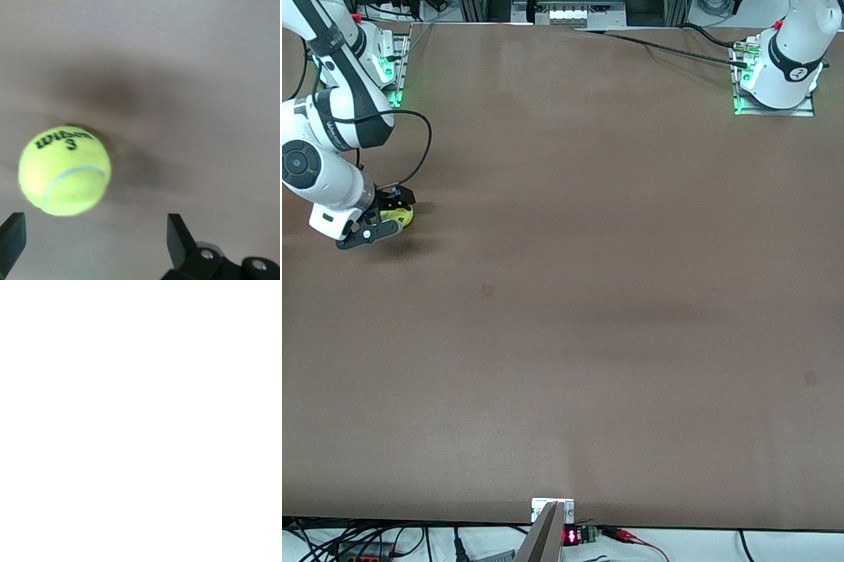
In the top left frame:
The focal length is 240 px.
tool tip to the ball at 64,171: 1.8 inches
